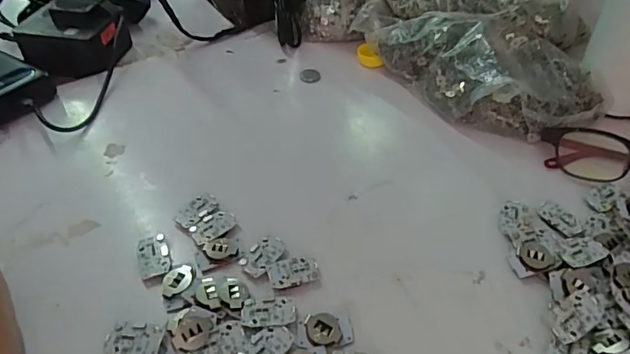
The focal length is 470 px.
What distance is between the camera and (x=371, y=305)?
276mm

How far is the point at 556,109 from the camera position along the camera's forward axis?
0.358 meters

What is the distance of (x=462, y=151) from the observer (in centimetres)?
36.7

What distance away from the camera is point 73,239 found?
12.42 inches

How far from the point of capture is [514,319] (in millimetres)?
268

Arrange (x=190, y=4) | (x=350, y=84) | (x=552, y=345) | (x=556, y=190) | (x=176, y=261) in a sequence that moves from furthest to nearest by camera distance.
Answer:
1. (x=190, y=4)
2. (x=350, y=84)
3. (x=556, y=190)
4. (x=176, y=261)
5. (x=552, y=345)

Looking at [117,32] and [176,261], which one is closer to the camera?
[176,261]

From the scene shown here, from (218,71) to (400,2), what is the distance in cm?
18.9

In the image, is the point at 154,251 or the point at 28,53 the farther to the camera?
the point at 28,53

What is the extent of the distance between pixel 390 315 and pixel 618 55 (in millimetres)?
286

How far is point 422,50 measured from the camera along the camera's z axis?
0.400 metres

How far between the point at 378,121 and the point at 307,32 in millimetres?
156

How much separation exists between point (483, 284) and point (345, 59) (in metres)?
0.275

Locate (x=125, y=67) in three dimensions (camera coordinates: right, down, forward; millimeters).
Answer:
(-187, -109, 468)

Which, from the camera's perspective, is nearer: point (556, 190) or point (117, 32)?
point (556, 190)

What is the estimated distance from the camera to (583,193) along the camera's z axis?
329 mm

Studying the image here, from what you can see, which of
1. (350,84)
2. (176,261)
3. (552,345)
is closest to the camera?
(552,345)

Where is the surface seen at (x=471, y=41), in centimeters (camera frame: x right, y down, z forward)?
(13.3, -11.4, 38.4)

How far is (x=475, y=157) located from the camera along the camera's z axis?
36.3cm

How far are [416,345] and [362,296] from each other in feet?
0.135

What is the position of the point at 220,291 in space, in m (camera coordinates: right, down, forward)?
(-0.053, 0.065, 0.277)

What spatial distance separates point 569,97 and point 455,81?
0.093 m

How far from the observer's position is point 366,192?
1.124 feet
